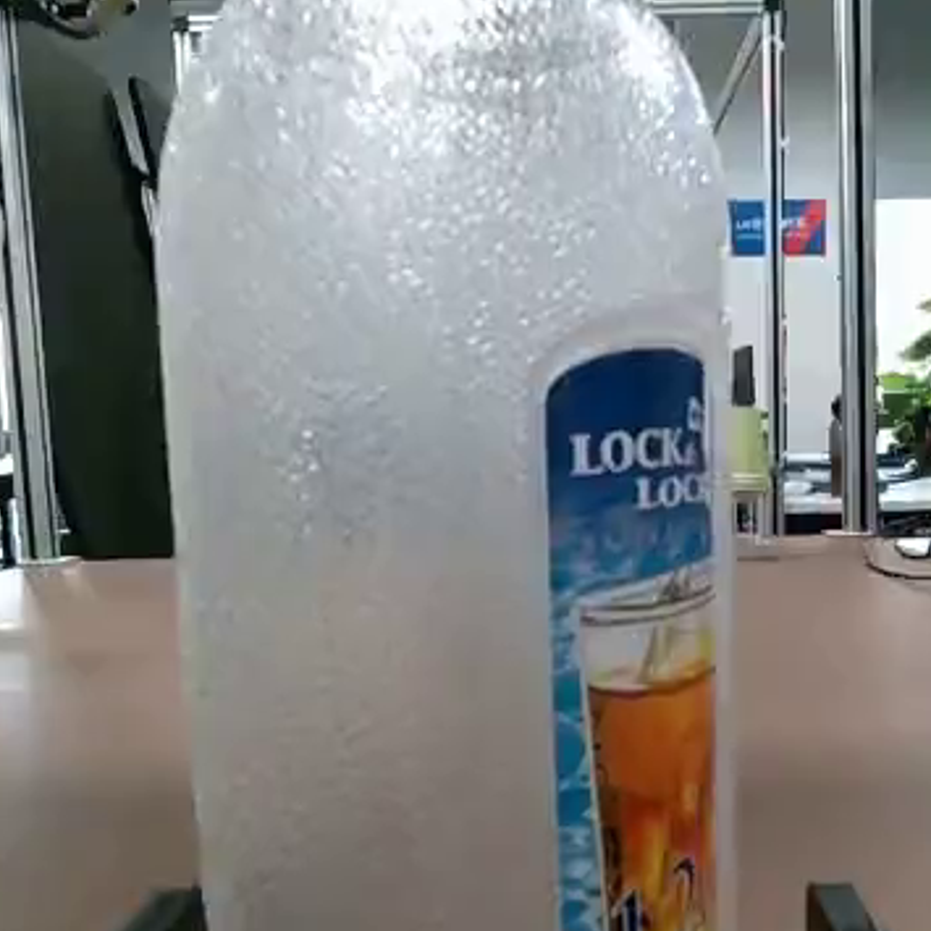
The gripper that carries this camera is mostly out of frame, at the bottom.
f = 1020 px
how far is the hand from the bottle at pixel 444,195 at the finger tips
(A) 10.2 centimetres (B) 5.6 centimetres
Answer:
A
